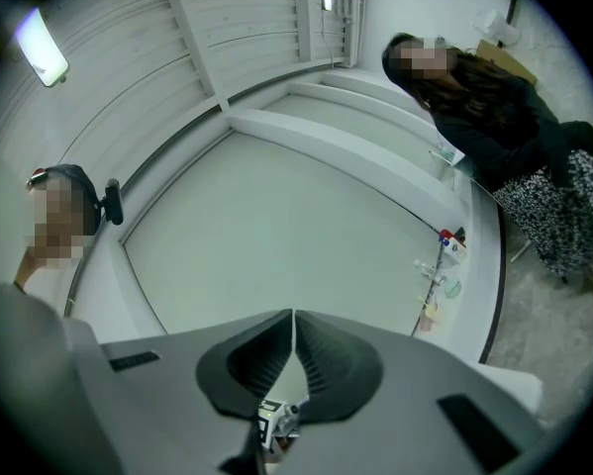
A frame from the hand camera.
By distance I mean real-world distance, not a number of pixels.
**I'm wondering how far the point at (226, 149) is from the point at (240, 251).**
101.3 cm

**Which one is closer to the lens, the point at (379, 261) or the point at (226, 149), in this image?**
The point at (379, 261)

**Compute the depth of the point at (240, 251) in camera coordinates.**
79.3 cm

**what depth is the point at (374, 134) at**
108.9 cm

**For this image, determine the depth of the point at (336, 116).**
122.5 cm

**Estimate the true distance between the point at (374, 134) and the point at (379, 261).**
113.3 cm

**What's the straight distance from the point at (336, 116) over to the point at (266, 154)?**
83.8 cm

